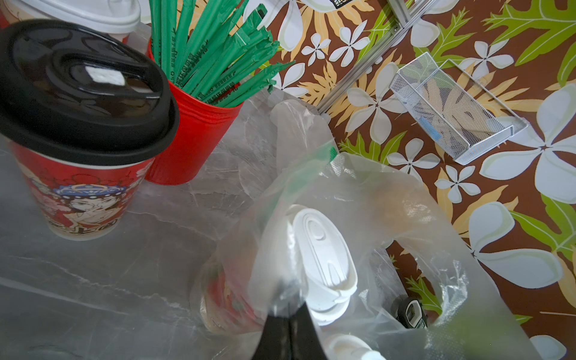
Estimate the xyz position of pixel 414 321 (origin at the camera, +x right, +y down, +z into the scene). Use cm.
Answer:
(32.8, 34.4, 51.7)

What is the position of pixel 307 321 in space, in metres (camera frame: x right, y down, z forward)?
(0.007, 0.046, 0.069)

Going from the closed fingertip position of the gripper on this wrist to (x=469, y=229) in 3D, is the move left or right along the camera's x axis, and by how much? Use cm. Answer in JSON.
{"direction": "right", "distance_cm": 48.6}

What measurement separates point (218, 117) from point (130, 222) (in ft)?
0.526

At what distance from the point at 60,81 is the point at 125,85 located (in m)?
0.030

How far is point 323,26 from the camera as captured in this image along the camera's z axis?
0.598 m

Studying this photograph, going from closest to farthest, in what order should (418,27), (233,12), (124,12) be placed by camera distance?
(124,12)
(233,12)
(418,27)

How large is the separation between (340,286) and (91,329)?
0.228 meters

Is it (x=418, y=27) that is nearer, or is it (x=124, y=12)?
(x=124, y=12)

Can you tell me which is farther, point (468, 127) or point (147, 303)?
point (468, 127)

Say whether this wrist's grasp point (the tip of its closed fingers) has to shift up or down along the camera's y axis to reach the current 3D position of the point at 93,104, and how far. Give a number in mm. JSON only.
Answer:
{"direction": "up", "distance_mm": 86}

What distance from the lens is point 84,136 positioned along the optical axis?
10.1cm

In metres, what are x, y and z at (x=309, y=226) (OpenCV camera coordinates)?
(0.019, 0.038, 0.169)

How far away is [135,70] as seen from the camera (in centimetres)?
13.3

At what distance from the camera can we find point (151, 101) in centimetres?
12.5

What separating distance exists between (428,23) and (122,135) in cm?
86.4

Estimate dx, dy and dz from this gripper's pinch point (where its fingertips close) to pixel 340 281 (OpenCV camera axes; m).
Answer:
(0.042, 0.025, 0.062)

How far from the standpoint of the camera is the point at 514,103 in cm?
48.9

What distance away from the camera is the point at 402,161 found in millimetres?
665

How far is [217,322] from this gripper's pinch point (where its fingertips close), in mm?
181

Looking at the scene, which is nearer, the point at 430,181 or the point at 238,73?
the point at 238,73

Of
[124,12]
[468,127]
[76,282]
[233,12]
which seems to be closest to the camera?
[124,12]

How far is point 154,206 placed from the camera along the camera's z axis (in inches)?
10.53

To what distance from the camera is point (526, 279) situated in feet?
1.515

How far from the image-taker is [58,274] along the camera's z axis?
0.615ft

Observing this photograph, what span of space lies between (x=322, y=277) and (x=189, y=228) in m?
0.211

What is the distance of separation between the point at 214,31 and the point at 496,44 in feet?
2.310
